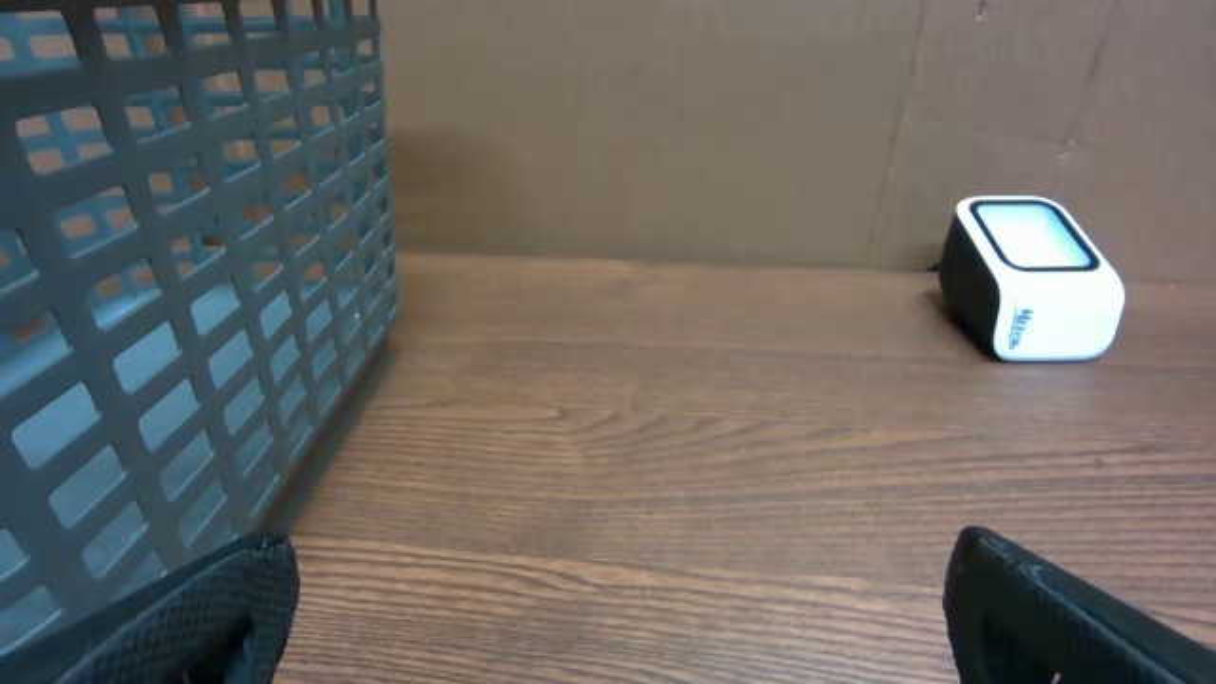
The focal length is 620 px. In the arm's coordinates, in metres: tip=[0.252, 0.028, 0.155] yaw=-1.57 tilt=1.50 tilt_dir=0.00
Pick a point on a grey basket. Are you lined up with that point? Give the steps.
Grey basket: at (200, 276)
Where the gripper would land if lowered straight down: below the image
Error right in the image: about -0.145 m
Error up in the image: about 0.133 m
Image right, in the arm's axes = (cos(yaw), sin(yaw)) = (cos(-1.57), sin(-1.57)) = (0.001, -1.000)
Image up, in the arm's axes = (-sin(yaw), cos(yaw)) = (1.000, 0.001)
Move = error right * image right + error up * image up = -0.145 * (0.001, -1.000) + 0.133 * (1.000, 0.001) = (0.133, 0.145) m
New position = tip + move = (0.252, 0.028) + (0.133, 0.145) = (0.385, 0.173) m
Distance to move = sqrt(0.133^2 + 0.145^2) = 0.197 m
Lined up (within 0.02 m)? 0.197 >= 0.02, so no
